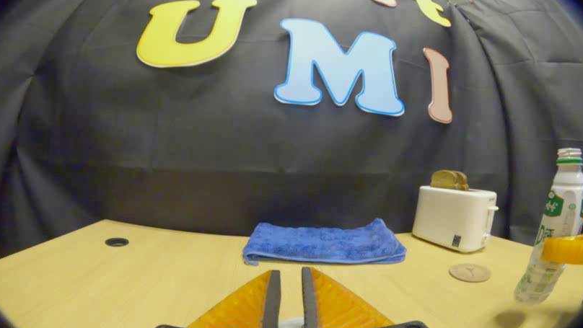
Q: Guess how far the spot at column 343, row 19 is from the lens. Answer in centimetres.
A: 61.0 centimetres
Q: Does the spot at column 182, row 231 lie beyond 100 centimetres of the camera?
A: Nope
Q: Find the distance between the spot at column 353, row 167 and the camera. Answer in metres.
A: 0.595 metres
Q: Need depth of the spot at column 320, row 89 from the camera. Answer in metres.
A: 0.582 metres
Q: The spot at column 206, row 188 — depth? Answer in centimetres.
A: 54.6 centimetres
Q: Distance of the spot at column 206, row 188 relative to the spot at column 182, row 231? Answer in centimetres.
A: 16.9 centimetres
